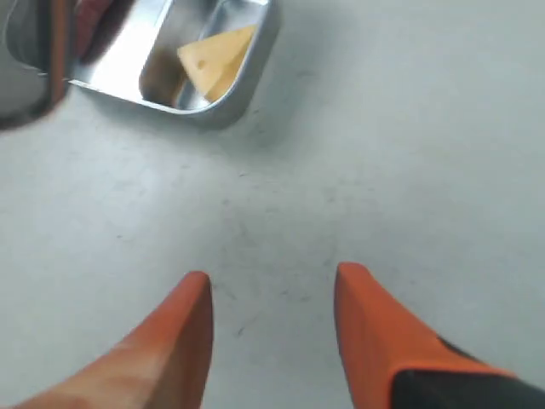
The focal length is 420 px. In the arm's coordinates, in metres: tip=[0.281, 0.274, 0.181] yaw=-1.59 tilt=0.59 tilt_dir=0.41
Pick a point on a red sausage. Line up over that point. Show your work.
Red sausage: pixel (88, 21)
Where the gripper would land: (339, 280)
Offset right in the image ≈ -0.220 m
Offset up in the image ≈ 0.223 m
Image right, in the arm's axes = (cos(yaw), sin(yaw)) = (cos(-1.59), sin(-1.59)) = (-0.019, -1.000)
Image up, in the arm's axes = (-sin(yaw), cos(yaw)) = (1.000, -0.019)
Move = offset right × image right + offset up × image up = -0.220 × (-0.019, -1.000) + 0.223 × (1.000, -0.019) = (0.227, 0.216) m
New position = tip + move = (0.281, 0.274) + (0.227, 0.216) = (0.508, 0.490) m
Length of the move = √(0.227² + 0.216²) = 0.313 m
Lined up already (within 0.02 m)? 0.313 ≥ 0.02, so no
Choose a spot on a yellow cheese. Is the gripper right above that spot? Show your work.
Yellow cheese: pixel (210, 60)
Where the gripper would land: (339, 280)
Offset right in the image ≈ -0.096 m
Offset up in the image ≈ 0.168 m
Image right, in the arm's axes = (cos(yaw), sin(yaw)) = (cos(-1.59), sin(-1.59)) = (-0.019, -1.000)
Image up, in the arm's axes = (-sin(yaw), cos(yaw)) = (1.000, -0.019)
Move = offset right × image right + offset up × image up = -0.096 × (-0.019, -1.000) + 0.168 × (1.000, -0.019) = (0.170, 0.093) m
New position = tip + move = (0.281, 0.274) + (0.170, 0.093) = (0.451, 0.367) m
Length of the move = √(0.170² + 0.093²) = 0.194 m
Lined up (within 0.02 m)? 0.194 ≥ 0.02, so no
